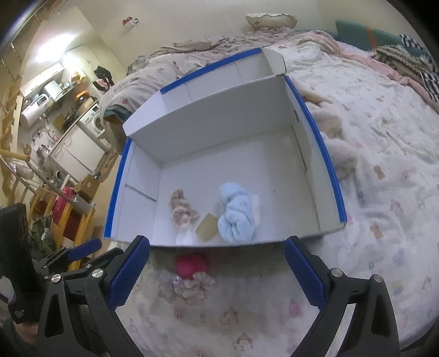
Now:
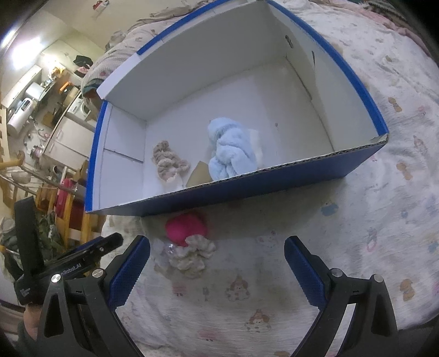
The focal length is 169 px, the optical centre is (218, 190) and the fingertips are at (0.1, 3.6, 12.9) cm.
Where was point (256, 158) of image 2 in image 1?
[255, 221]
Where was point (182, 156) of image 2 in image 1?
[194, 206]
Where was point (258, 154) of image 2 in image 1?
[257, 217]
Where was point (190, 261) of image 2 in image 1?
[193, 292]
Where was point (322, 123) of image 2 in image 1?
[311, 192]
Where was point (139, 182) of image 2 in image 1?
[151, 219]
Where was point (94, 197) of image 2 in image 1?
[113, 227]
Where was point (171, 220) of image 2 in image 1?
[180, 257]
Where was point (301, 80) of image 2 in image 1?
[300, 151]
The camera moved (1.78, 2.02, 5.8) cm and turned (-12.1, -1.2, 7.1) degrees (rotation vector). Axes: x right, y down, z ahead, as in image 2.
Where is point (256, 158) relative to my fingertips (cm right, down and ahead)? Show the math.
In image 1: (255, 221)
Lens distortion: too large to triangulate
Estimated depth ≈ 16.4 cm
Right of the camera ≈ 3.8 cm
Down from the camera ≈ -3.3 cm
From the fingertips = (right, down, depth) - fingertips = (3.8, -3.3, 16.4) - (0.1, 3.6, 12.9) = (3.7, -6.9, 3.5) cm
Between the fingers? no
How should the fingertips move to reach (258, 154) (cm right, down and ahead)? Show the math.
In image 1: (257, 217)
Lens distortion: too large to triangulate
Estimated depth ≈ 17.0 cm
Right of the camera ≈ 4.2 cm
Down from the camera ≈ -3.8 cm
From the fingertips = (right, down, depth) - fingertips = (4.2, -3.8, 17.0) - (0.1, 3.6, 12.9) = (4.1, -7.4, 4.1) cm
Between the fingers? no
